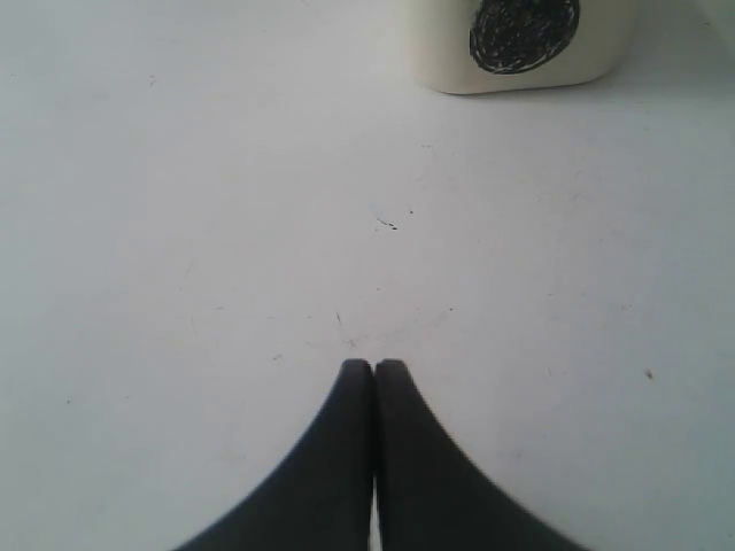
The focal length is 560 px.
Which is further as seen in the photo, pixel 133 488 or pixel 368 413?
pixel 133 488

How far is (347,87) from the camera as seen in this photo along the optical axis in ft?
1.423

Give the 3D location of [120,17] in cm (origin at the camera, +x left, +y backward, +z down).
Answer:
(23.8, -55.4, -22.5)

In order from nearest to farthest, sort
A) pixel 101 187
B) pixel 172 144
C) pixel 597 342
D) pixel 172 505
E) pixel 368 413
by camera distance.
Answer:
pixel 368 413 < pixel 172 505 < pixel 597 342 < pixel 101 187 < pixel 172 144

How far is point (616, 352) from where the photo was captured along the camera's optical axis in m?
0.255

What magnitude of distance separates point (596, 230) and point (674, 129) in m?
0.115

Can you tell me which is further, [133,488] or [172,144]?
[172,144]

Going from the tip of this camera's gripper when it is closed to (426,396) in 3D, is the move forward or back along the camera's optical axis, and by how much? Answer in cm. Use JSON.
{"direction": "forward", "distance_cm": 12.7}

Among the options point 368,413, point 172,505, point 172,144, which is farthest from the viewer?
point 172,144

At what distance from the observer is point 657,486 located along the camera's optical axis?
214 mm

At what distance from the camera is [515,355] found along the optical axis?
25.7 cm

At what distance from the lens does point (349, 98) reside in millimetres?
423

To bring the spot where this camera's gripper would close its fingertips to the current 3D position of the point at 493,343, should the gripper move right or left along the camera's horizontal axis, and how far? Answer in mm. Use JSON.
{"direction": "right", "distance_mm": 58}

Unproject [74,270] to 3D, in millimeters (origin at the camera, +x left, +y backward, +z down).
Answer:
(162, -316, 11)

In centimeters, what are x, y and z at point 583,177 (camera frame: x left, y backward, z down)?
(-13.1, -34.2, -4.4)

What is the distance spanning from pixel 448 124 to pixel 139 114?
23.0cm

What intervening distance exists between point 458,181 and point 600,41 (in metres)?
0.140

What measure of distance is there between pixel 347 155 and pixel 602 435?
0.743 ft

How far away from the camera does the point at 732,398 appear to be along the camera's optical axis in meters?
0.235

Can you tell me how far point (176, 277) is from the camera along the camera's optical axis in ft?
1.008

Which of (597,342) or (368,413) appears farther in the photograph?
(597,342)

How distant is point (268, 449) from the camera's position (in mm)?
235

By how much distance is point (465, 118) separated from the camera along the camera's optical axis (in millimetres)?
394

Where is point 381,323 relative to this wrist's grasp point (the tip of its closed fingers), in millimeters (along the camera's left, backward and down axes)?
(-6, -156, 4)

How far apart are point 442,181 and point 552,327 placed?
120mm

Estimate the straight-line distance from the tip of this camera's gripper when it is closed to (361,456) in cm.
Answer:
3.9

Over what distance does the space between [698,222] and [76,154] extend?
394 mm
